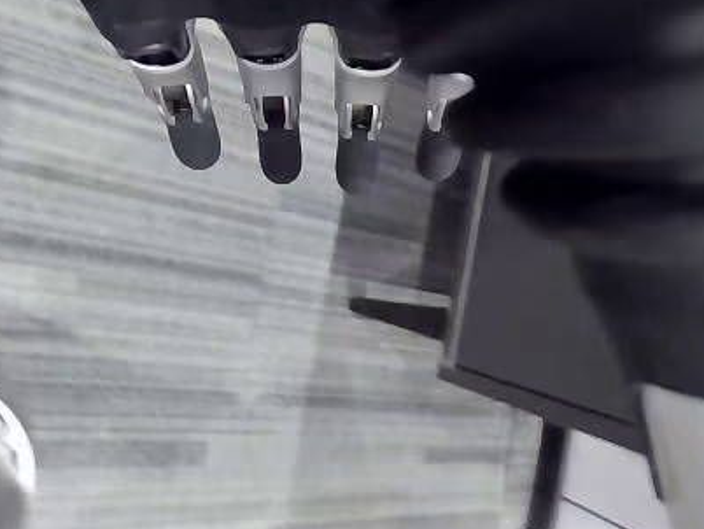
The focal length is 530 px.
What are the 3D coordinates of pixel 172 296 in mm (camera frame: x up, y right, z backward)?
(-35, -192, -572)

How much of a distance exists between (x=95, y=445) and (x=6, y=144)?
308mm

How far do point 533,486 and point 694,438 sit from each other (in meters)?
0.937

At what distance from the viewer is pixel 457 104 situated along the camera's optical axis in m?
0.065

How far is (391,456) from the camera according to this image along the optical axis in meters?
0.747

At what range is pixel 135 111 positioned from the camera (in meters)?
0.531

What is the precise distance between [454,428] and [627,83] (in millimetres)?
805

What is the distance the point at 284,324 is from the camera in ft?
2.113

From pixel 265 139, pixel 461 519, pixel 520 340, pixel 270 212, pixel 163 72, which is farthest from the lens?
pixel 461 519

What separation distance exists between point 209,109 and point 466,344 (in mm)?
354

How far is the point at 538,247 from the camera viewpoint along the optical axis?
0.391m

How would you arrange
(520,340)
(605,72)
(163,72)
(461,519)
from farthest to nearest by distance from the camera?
(461,519)
(520,340)
(163,72)
(605,72)

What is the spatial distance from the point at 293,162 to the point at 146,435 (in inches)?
19.92

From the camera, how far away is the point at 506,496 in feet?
2.858

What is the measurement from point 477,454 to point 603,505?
0.186 meters

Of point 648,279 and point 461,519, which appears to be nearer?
point 648,279

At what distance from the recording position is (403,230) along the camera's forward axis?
719 mm

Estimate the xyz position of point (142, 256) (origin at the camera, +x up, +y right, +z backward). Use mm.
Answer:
(8, -217, -551)

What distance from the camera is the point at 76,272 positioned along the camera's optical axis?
0.521 metres

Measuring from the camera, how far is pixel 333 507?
0.708m

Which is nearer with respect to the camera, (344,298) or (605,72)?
(605,72)

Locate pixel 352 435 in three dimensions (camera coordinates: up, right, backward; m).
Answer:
(-0.222, 0.002, -0.712)

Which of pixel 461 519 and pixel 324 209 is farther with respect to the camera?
pixel 461 519
